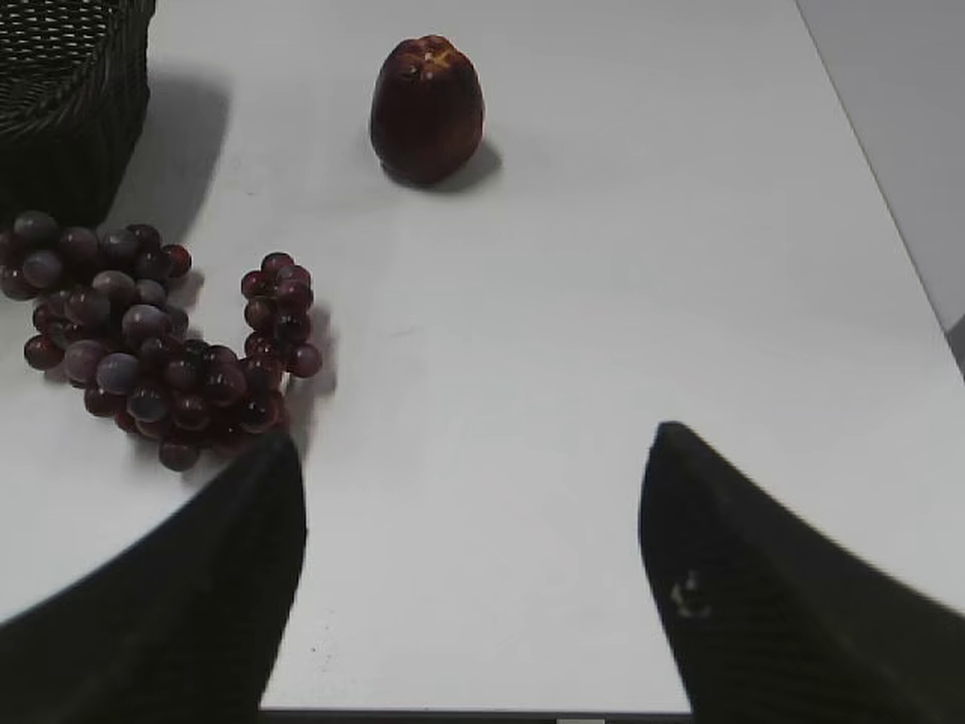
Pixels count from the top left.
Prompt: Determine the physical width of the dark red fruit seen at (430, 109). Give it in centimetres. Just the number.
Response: 6.4

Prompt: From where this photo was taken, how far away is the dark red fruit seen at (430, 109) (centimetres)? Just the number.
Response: 40.2

